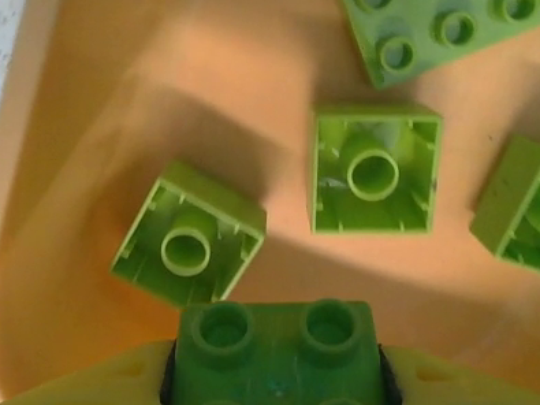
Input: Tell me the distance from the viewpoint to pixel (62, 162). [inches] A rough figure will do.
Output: about 4 in
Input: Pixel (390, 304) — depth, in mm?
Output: about 174 mm
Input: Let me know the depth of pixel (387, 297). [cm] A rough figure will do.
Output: about 17 cm
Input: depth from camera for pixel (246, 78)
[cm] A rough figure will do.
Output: about 15 cm
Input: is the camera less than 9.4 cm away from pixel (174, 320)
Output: no
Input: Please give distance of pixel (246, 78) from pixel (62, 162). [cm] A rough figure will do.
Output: about 6 cm
